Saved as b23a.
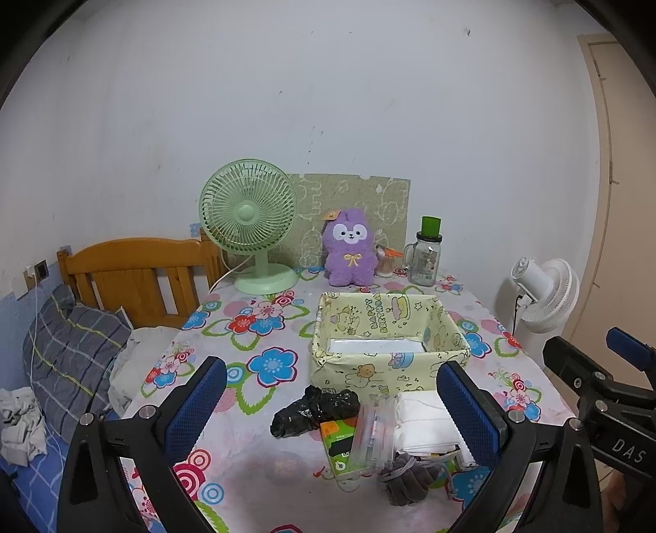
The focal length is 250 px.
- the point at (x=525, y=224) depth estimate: 74.7 centimetres
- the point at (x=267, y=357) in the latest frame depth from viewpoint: 40.9 centimetres
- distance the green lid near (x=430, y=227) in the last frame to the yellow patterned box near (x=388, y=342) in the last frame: 35.4 centimetres
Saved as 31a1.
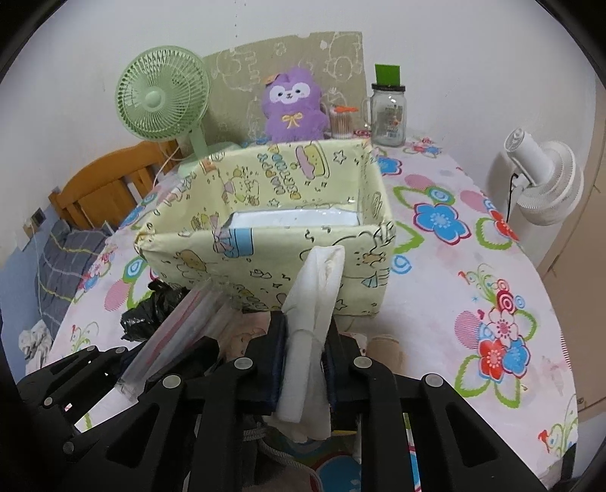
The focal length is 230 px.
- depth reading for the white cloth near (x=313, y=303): 9.3 centimetres
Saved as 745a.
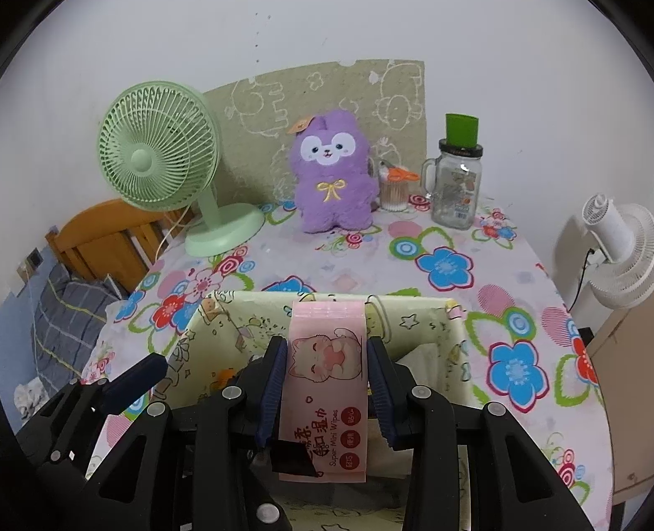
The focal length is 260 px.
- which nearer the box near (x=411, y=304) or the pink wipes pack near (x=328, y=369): The pink wipes pack
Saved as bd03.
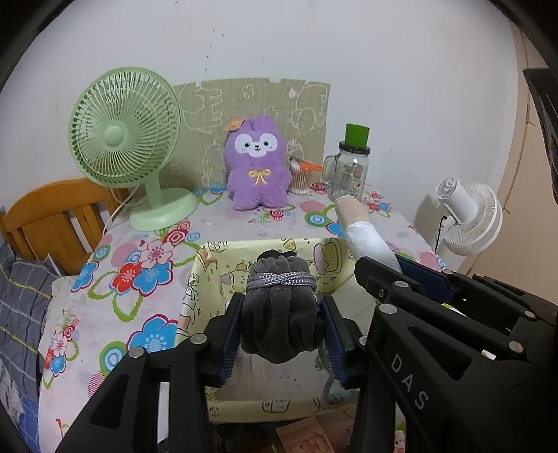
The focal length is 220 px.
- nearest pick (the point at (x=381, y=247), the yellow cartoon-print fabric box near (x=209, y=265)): The point at (x=381, y=247)
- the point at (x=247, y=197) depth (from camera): 43.2 centimetres
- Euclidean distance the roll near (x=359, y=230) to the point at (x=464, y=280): 8.4 centimetres
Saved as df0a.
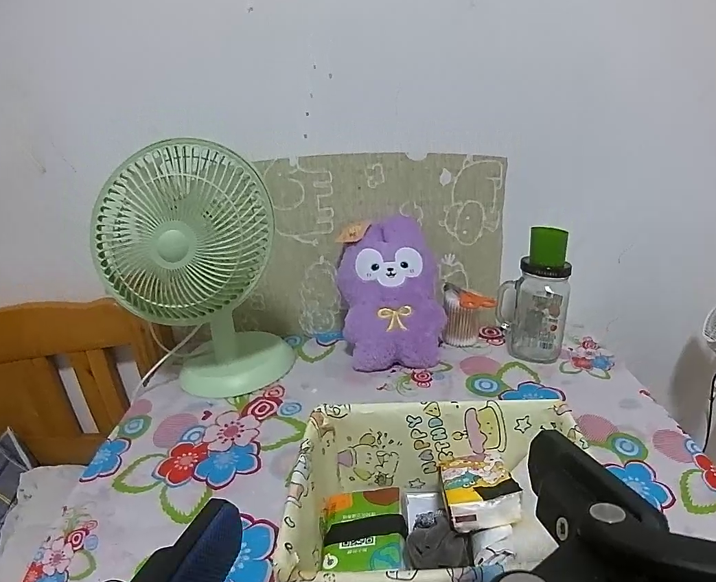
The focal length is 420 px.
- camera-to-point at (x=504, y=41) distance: 55.7 centimetres
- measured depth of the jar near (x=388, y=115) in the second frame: 39.2 centimetres
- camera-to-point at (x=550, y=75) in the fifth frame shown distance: 57.0 centimetres
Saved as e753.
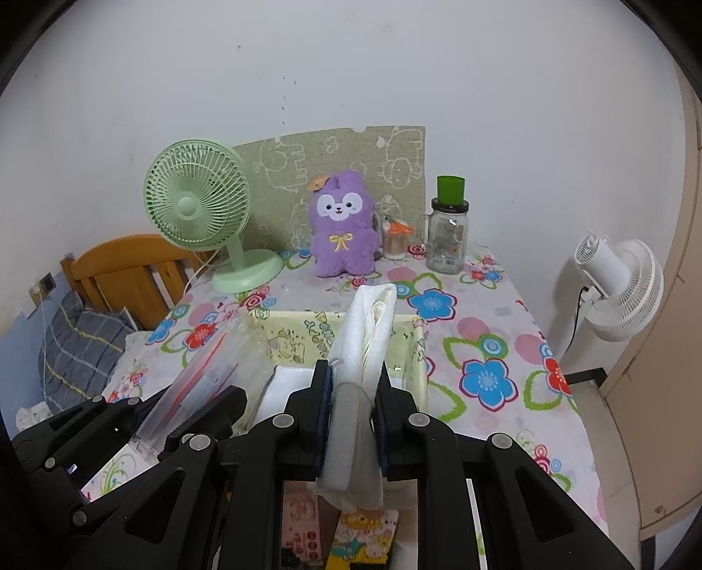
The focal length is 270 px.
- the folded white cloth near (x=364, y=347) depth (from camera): 9.6 centimetres
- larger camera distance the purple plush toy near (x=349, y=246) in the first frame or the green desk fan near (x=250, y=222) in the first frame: The purple plush toy
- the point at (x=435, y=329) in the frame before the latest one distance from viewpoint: 56.8 centimetres
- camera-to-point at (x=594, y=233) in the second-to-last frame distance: 64.8 centimetres
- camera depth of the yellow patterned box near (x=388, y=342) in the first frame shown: 42.9 centimetres
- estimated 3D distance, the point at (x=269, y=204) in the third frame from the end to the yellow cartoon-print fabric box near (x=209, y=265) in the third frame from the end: 27.3 centimetres
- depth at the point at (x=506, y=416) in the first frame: 6.1 centimetres
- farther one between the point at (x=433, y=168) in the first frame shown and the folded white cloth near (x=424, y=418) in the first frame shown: The point at (x=433, y=168) in the first frame shown
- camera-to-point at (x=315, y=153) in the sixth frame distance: 53.4 centimetres
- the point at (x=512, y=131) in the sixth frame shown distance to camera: 44.4 centimetres
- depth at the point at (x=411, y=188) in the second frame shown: 31.9 centimetres
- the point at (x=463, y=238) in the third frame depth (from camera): 37.1 centimetres
